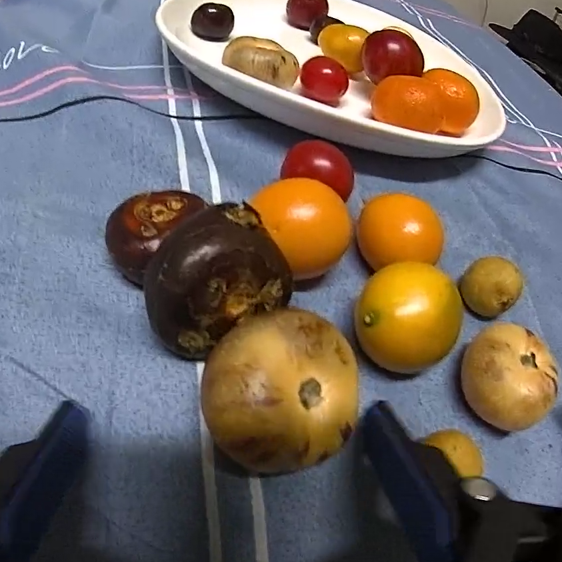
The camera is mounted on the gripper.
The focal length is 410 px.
- The brown round fruit near column 280, row 387 — how wide is it in reality in cm? Reply in plain English.
- The estimated width of the brown round fruit near column 280, row 387 is 4.1cm.
- Calculate the distance from the brown round fruit near column 280, row 387 to the white oval plate near column 257, row 5. Report lengths in cm. Reply in plain English.
- A straight line from the brown round fruit near column 280, row 387 to the white oval plate near column 257, row 5 would be 34.1cm long.
- How far from the camera would you say the red tomato near column 313, row 159 is in cm? Reply in plain English.
- The red tomato near column 313, row 159 lies at roughly 16.0cm from the camera.
